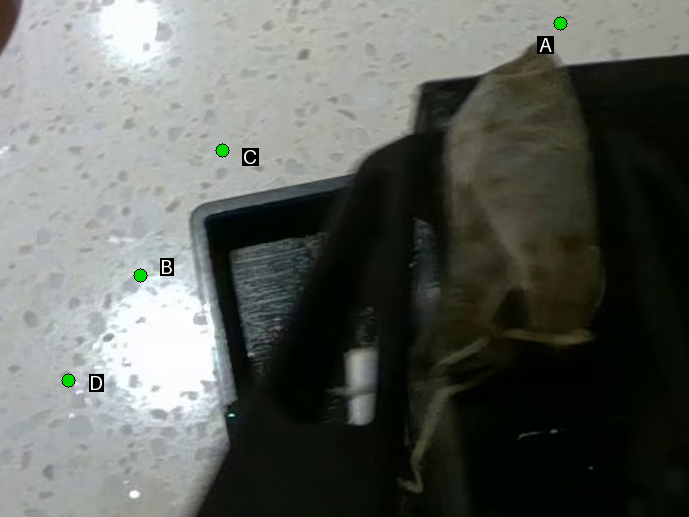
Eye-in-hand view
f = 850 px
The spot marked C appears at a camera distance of 21.9 centimeters.
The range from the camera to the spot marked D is 20.2 centimeters.
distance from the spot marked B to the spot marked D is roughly 2.8 centimeters
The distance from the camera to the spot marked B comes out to 20.9 centimeters.
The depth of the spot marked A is 22.9 centimeters.
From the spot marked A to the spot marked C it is 9.9 centimeters.
